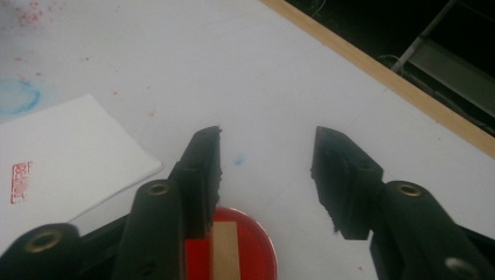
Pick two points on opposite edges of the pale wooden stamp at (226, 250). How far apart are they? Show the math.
True size ~ 1.5 cm
Opposite edges: (211, 250), (237, 250)
Size in the image = 237 - 211 = 26 px
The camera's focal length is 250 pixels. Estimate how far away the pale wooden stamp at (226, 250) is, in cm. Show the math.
Depth = focal length * true size / size in the image = 250 * 1.5 / 26 = 14.4 cm
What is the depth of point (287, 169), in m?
0.240
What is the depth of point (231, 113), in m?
0.267
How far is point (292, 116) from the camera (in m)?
0.287
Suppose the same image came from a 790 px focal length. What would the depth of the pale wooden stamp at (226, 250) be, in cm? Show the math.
Depth = focal length * true size / size in the image = 790 * 1.5 / 26 = 45.6 cm
